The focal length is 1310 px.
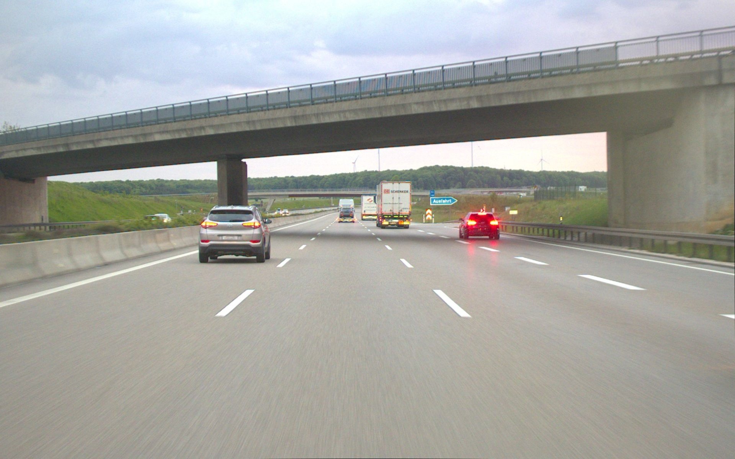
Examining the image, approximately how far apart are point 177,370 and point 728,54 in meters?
46.6

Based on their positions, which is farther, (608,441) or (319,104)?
(319,104)

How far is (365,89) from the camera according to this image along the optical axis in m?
68.8

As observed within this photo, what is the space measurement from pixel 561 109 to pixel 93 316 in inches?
1843

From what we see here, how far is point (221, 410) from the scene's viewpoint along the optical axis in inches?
379

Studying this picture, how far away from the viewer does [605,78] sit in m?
55.3

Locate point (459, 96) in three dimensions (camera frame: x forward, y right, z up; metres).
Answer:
(62.48, 4.50, 6.09)

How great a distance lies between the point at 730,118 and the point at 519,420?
4430cm

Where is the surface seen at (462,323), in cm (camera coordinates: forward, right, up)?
(1711, 127, -128)

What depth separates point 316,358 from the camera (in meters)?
13.0

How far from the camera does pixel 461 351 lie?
14.0 meters

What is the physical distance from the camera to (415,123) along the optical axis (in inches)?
2790

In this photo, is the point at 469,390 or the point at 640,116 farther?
the point at 640,116

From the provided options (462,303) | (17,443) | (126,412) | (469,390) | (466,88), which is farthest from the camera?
(466,88)

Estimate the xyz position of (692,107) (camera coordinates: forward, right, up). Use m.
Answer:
(55.40, 13.82, 4.93)

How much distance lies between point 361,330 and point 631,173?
178 feet

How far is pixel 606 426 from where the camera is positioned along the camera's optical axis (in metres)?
9.05

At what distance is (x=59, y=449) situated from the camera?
26.7ft

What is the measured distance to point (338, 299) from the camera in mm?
21194

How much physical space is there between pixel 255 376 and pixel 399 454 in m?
3.73

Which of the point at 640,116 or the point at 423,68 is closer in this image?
the point at 640,116

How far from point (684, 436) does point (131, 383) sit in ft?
15.4

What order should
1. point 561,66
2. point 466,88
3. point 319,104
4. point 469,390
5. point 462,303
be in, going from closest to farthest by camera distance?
1. point 469,390
2. point 462,303
3. point 561,66
4. point 466,88
5. point 319,104
